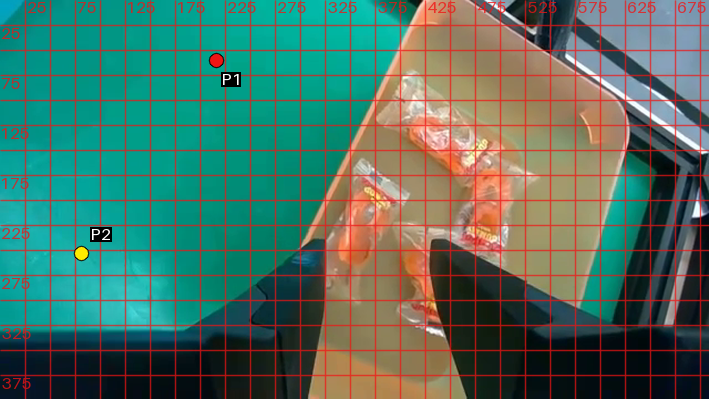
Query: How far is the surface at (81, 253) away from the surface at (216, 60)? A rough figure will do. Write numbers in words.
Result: Twelve centimetres
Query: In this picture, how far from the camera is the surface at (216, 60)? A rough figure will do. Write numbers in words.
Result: Twenty-one centimetres
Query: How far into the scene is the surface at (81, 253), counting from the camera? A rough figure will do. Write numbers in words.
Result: Eighteen centimetres
